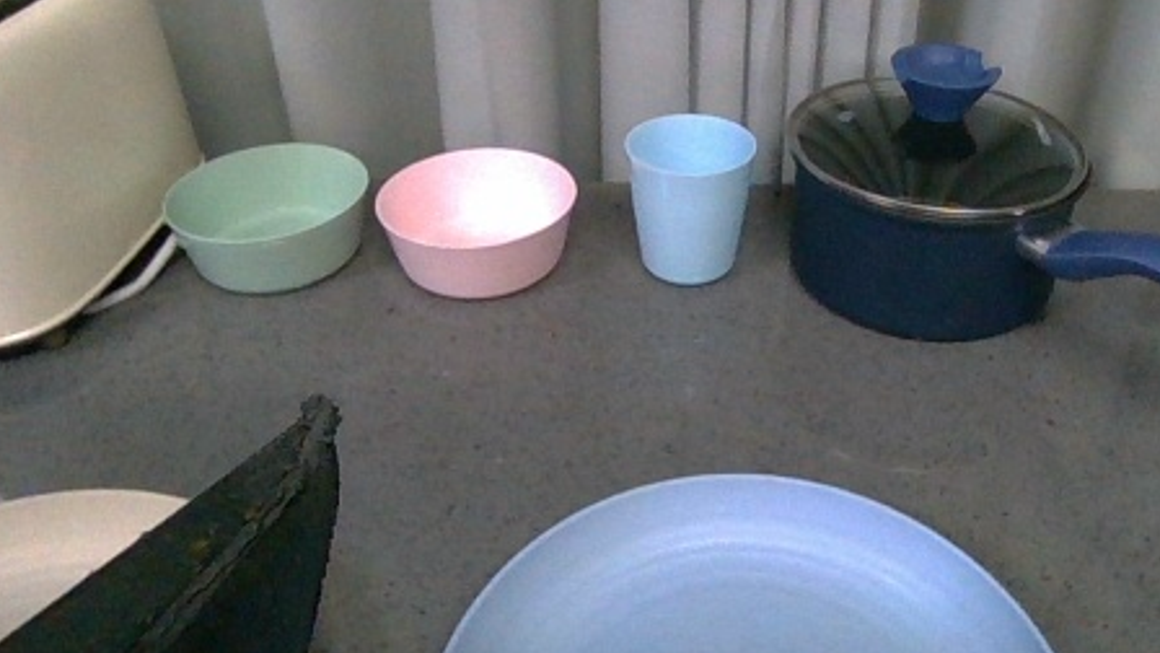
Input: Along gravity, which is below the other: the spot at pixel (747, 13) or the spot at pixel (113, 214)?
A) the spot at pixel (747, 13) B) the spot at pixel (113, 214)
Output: B
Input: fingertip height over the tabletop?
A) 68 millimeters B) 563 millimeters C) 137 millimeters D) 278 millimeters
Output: D
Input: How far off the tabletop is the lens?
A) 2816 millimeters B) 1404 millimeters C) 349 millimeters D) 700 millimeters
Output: C
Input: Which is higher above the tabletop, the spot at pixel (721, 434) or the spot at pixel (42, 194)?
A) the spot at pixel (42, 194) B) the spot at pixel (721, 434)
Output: A
